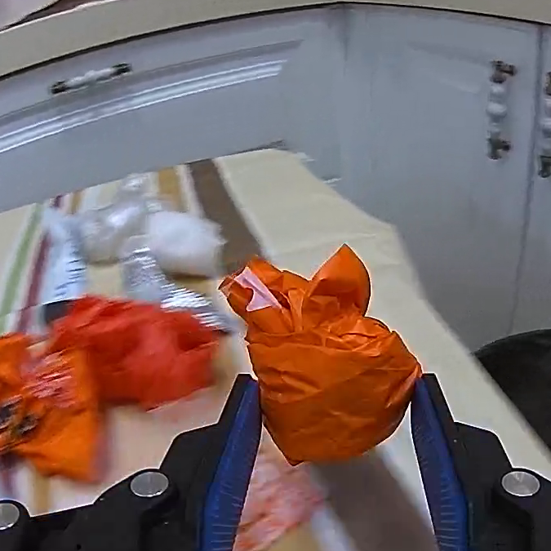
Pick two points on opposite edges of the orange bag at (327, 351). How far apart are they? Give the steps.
Real span ≈ 4.7 cm
Edge pixels: (304, 278), (361, 453)
Apparent span = √((361 - 304)² + (453 - 278)²) = 184 px
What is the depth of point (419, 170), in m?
0.749
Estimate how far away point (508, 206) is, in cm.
61.0
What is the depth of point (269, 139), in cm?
80.7
